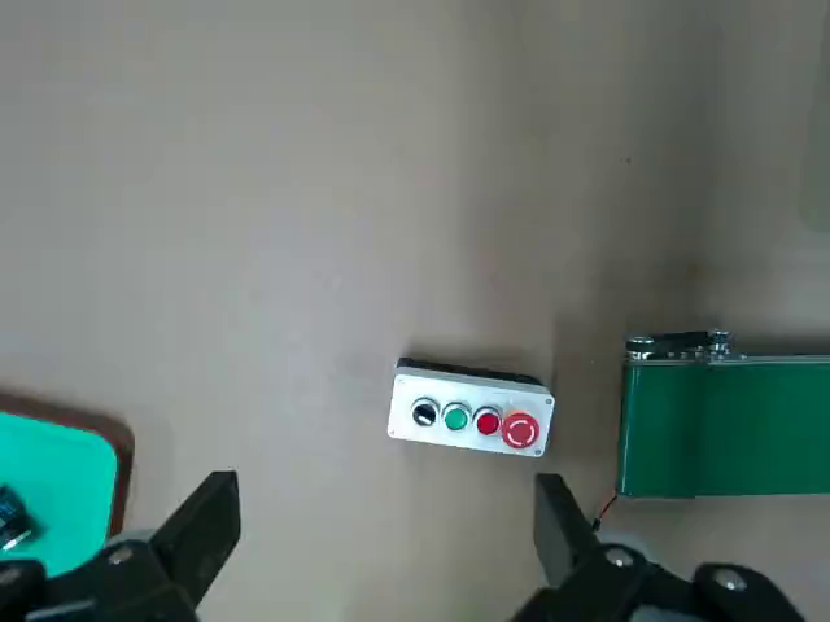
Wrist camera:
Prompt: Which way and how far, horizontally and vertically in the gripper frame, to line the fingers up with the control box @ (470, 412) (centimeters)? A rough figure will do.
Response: right 6, down 10

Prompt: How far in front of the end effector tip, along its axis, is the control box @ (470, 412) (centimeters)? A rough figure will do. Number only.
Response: 36

